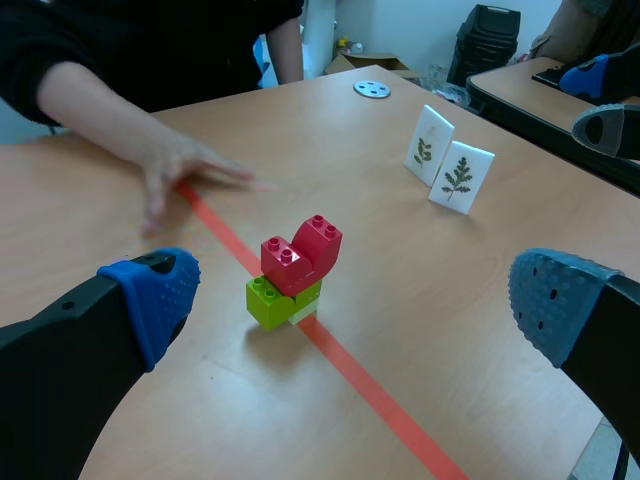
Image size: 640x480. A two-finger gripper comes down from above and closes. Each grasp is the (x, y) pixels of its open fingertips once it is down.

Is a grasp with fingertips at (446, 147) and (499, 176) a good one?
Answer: No

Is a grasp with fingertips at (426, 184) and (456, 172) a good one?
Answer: No

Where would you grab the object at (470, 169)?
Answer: [[435, 154], [495, 181]]

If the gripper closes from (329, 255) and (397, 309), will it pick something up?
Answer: No

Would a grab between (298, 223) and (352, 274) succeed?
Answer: Yes

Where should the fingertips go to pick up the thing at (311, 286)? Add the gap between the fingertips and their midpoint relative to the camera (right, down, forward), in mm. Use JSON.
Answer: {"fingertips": [[254, 242], [339, 273]], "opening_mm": 77, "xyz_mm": [-23, 8, 328]}

